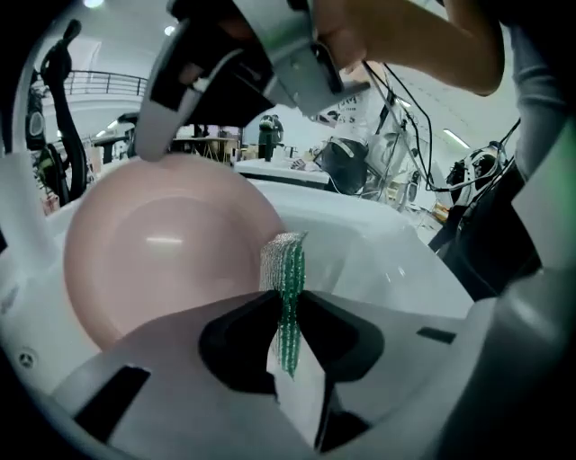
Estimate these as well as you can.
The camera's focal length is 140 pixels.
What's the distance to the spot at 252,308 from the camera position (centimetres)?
about 7.1 centimeters

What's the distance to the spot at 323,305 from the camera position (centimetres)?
about 7.5 centimeters

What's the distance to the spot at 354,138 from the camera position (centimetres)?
about 48.9 centimeters

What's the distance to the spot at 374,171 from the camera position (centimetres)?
about 51.7 centimeters

